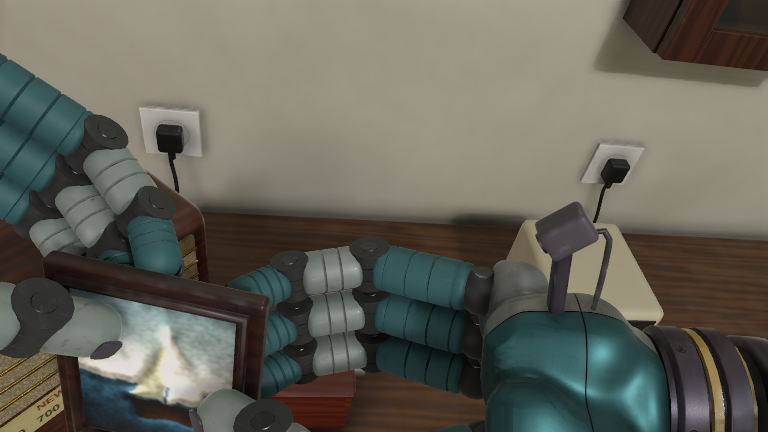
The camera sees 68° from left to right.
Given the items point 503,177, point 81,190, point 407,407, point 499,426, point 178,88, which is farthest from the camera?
point 503,177

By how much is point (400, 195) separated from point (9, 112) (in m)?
0.709

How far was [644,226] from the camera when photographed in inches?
43.49

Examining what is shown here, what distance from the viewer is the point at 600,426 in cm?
27.7

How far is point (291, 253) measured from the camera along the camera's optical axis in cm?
38.5

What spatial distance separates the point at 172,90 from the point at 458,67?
1.347 ft

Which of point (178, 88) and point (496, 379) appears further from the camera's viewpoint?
point (178, 88)

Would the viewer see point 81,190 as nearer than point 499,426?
No

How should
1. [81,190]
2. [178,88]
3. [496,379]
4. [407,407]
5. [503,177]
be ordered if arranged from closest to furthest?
[496,379], [81,190], [407,407], [178,88], [503,177]

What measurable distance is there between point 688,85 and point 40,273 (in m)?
0.905

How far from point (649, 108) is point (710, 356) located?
0.700m

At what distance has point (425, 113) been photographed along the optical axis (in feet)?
2.871

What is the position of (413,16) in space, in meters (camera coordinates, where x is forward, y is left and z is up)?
(0.765, -0.040, 0.268)

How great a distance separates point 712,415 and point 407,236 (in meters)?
0.712

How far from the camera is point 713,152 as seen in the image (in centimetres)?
98.6

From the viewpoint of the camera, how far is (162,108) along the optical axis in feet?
2.691

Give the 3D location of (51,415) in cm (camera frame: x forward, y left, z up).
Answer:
(58.2, 34.0, -20.4)

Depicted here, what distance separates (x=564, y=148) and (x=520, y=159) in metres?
0.074

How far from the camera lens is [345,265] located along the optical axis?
0.377 meters

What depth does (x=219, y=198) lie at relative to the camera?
95.6 centimetres

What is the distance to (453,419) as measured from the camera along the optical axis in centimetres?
75.1

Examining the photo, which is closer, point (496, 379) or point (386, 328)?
point (496, 379)

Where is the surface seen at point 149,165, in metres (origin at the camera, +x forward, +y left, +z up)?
(0.896, 0.369, 0.080)
